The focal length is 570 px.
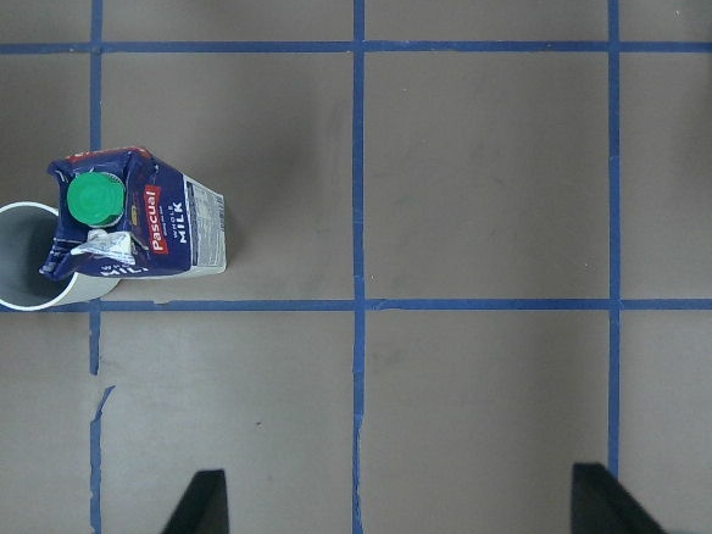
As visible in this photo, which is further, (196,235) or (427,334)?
(427,334)

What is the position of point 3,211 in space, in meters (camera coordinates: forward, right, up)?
(0.429, -0.268, 0.042)

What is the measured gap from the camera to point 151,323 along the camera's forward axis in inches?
20.61

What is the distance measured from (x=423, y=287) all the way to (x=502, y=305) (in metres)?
0.075

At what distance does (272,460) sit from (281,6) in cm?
41.9

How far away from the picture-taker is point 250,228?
1.719 feet

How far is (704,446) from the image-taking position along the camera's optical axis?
0.529 meters

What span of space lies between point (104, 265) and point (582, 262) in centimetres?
40.7

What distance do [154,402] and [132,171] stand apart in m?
0.268

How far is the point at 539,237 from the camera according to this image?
20.72 inches

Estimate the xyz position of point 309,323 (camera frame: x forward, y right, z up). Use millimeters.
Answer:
(525, -44, -53)

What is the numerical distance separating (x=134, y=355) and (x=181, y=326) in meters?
0.051

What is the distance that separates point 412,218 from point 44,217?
0.313 metres

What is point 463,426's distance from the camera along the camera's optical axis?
52.6 centimetres

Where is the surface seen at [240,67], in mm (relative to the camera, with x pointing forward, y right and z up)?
(522, -106, 183)

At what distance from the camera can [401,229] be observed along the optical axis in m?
0.525

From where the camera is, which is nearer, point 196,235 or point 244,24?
point 196,235

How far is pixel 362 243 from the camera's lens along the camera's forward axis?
1.722 feet

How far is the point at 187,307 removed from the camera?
1.718 feet

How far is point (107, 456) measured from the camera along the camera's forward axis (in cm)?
52.4
